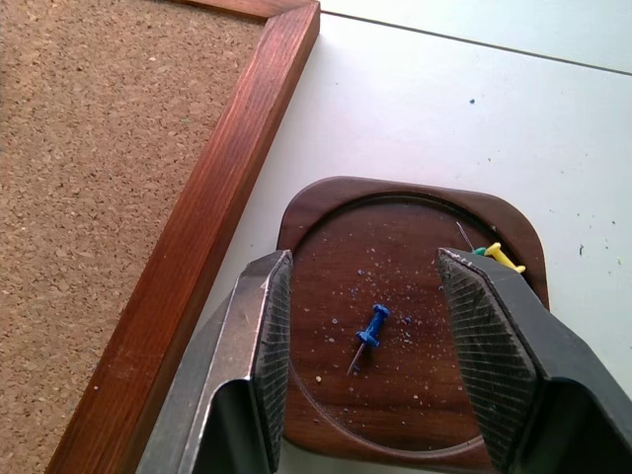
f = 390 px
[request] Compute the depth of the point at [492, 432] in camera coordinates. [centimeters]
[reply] roughly 7.1 centimeters
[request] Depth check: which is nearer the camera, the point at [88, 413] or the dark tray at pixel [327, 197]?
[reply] the point at [88, 413]
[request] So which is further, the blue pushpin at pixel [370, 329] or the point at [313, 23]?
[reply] the point at [313, 23]
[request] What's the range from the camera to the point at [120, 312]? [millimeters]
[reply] roughly 125 millimeters
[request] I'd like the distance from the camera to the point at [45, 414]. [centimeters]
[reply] roughly 11.3 centimeters
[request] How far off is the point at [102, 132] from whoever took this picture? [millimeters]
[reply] roughly 151 millimeters
